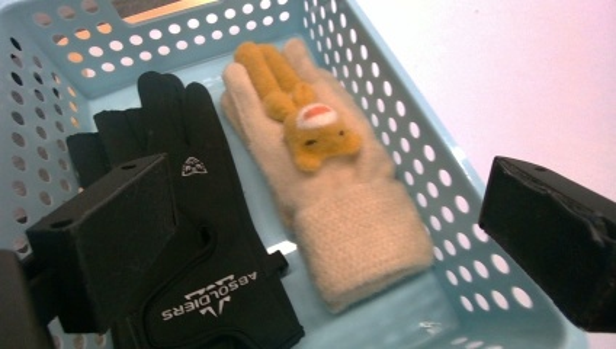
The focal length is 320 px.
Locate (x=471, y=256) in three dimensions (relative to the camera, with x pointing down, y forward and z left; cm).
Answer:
(4.1, 15.8, -8.2)

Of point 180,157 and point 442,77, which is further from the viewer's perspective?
point 442,77

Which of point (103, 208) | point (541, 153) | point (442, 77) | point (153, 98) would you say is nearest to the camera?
point (103, 208)

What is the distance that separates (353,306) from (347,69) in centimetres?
15.9

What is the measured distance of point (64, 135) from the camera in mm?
210

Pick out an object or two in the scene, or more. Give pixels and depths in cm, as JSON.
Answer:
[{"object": "cream knitted glove", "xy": [342, 197], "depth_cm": 17.8}, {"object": "black glove", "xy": [209, 247], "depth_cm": 17.5}, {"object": "blue basket", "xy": [442, 189], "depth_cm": 16.2}]

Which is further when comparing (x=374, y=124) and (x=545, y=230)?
(x=374, y=124)

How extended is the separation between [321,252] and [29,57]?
226 mm

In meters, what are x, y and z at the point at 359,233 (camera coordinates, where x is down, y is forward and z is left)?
(0.031, 0.169, -0.027)

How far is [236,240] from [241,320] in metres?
0.044

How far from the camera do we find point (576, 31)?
30.0 centimetres

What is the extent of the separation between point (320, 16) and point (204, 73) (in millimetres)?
107

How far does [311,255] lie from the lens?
0.169 meters

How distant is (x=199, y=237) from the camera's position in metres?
0.178

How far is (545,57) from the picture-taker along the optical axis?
28.5cm

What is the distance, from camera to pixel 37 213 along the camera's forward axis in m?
0.162

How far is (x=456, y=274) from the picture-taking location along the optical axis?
17.4cm

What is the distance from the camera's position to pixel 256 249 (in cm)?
19.0
